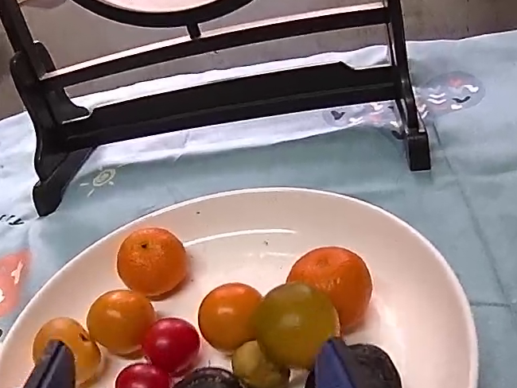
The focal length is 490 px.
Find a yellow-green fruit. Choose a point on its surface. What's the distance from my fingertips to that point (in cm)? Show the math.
Where the fingertips would meet: at (203, 359), depth ≈ 12.9 cm
Yellow-green fruit: at (295, 326), depth ≈ 20.9 cm
Forward = object depth - fingertip depth = 20.9 - 12.9 = 8.0 cm
Right of the fingertips ≈ 4.1 cm
Down from the fingertips ≈ 0.8 cm
Distance = sqrt(forward^2 + right^2 + down^2) = sqrt(8.0^2 + 4.1^2 + 0.8^2) = 9.0 cm
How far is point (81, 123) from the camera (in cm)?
48.2
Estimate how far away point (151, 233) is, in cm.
30.8
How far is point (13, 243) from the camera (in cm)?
41.5
